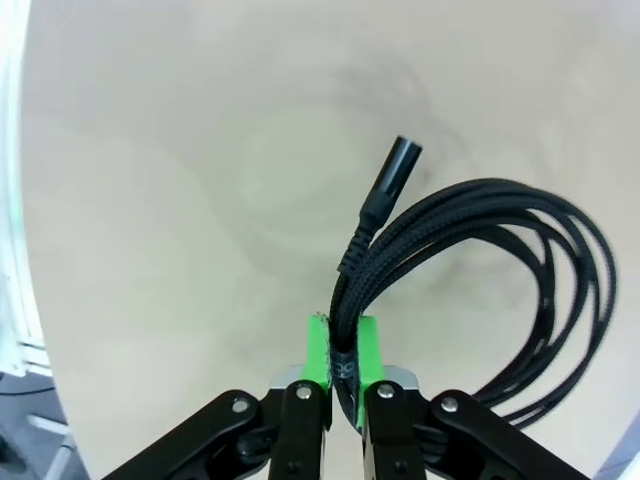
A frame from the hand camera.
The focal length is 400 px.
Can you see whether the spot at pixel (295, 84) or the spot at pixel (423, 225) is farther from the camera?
Probably the spot at pixel (295, 84).
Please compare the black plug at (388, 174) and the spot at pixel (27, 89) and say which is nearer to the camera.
Should be the black plug at (388, 174).
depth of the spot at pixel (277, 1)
That's 182 millimeters.
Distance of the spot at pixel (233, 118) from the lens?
It's 202 millimeters away.
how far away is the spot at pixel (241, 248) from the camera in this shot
227 millimeters from the camera.
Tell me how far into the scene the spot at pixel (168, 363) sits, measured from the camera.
Looks like 251 millimeters.
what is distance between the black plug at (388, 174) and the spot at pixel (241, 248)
It comes to 119 millimeters.
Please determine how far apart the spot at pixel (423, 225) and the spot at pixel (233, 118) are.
roughly 121 millimeters
